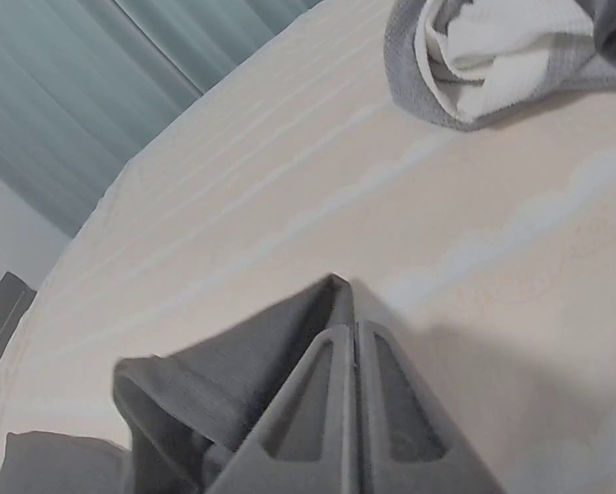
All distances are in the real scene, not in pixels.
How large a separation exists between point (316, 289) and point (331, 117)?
0.184 m

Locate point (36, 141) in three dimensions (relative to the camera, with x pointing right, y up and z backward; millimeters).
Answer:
(-1560, 487, -1616)

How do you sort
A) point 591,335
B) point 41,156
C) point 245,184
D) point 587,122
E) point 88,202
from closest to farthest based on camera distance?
point 591,335
point 587,122
point 245,184
point 41,156
point 88,202

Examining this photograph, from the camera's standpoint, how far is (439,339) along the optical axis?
0.376 feet

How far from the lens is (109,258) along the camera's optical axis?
1.690 ft

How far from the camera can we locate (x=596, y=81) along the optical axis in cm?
9.9

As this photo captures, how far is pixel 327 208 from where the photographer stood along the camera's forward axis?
0.202 meters

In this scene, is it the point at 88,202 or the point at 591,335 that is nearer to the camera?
the point at 591,335

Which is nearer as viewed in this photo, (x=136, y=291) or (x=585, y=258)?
(x=585, y=258)

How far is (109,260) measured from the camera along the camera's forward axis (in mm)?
504

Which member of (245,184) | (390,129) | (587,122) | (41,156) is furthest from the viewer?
(41,156)

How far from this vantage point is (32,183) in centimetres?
186.4

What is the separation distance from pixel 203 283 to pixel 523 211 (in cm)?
21.4

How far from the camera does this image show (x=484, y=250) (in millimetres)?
119

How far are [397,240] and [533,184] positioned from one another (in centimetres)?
6.3

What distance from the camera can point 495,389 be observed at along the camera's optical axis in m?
0.094

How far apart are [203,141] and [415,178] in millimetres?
491

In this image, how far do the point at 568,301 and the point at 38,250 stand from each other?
8.828ft

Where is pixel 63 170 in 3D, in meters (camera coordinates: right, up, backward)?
(-1.446, 0.363, -1.768)

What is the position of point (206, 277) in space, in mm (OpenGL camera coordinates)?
(-75, -24, -256)

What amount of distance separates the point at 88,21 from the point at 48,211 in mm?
1426

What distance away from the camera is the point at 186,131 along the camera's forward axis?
0.763 m
